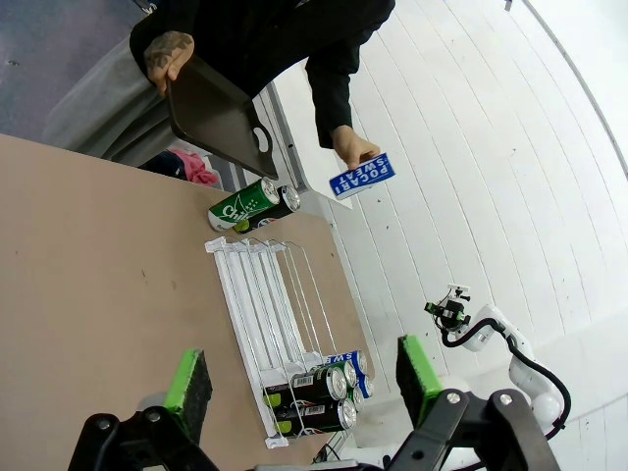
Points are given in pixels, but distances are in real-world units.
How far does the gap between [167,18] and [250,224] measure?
447 millimetres

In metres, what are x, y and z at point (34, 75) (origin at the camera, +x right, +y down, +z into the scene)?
(-1.232, -0.730, 1.102)

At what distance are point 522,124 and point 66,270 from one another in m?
2.318

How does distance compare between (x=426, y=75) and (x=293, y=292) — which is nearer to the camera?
(x=293, y=292)

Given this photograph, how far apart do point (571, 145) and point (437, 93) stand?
936 millimetres

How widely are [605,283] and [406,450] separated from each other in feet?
7.545

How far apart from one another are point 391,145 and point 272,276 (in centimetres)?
165.6

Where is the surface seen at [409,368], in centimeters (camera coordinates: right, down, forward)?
(3.2, 4.3, 11.1)

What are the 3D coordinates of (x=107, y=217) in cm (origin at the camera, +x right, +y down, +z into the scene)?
(-27.2, -3.0, 41.8)

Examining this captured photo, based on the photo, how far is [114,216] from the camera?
42.9cm

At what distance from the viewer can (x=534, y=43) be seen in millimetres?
1840

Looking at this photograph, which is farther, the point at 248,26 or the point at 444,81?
the point at 444,81

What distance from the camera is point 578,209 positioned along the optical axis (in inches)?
66.82

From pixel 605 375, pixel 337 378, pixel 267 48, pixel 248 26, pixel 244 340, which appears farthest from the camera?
pixel 605 375

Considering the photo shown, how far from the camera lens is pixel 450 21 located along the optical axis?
6.762 ft

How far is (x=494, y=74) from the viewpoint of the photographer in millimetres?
1942

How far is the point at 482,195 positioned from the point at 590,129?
2.999ft

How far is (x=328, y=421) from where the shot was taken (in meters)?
0.519

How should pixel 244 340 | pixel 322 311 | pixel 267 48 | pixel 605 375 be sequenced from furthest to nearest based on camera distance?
pixel 605 375 > pixel 322 311 > pixel 267 48 > pixel 244 340

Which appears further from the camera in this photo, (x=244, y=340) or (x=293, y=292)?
(x=293, y=292)

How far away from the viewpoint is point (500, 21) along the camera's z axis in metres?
1.928

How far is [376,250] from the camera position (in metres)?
2.138

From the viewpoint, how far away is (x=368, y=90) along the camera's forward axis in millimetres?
2239
